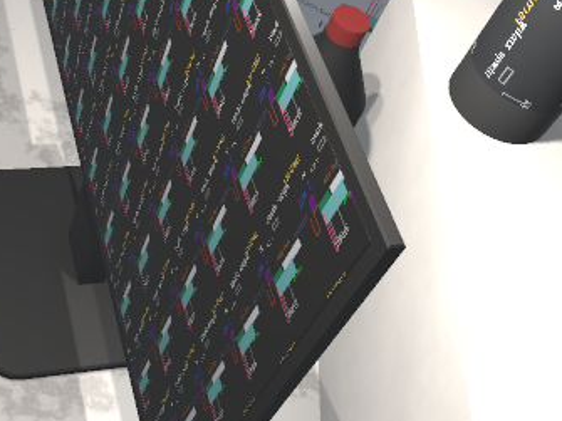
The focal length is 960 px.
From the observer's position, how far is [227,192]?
51.2 centimetres

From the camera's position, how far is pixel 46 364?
0.818 metres

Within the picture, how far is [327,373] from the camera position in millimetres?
895

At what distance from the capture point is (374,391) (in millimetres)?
784

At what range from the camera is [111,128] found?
706 millimetres

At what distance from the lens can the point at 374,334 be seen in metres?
0.806

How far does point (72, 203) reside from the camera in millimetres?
922

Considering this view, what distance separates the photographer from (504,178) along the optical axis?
76.7 cm

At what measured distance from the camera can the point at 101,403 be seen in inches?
32.55
